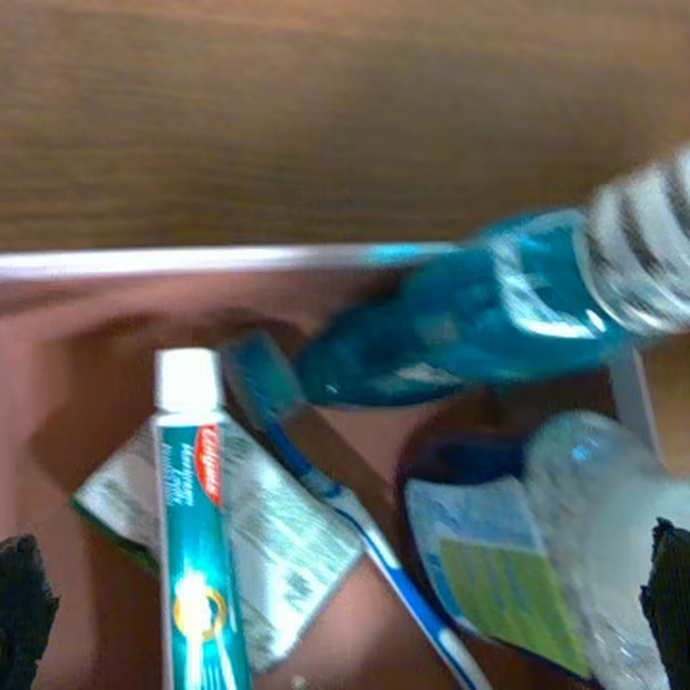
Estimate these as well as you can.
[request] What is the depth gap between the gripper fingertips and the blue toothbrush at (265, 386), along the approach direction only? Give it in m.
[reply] I'd say 0.137 metres.
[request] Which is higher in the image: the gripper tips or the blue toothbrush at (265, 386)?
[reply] The blue toothbrush at (265, 386) is higher in the image.
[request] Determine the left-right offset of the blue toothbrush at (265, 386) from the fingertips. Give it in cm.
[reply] Probably 3.4 centimetres to the left.
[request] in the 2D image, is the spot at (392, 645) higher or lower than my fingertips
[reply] In the 2D image, the spot at (392, 645) appears lower than the fingertips.
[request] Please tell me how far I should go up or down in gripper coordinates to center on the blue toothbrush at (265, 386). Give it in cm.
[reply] Go 4.7 centimetres down.
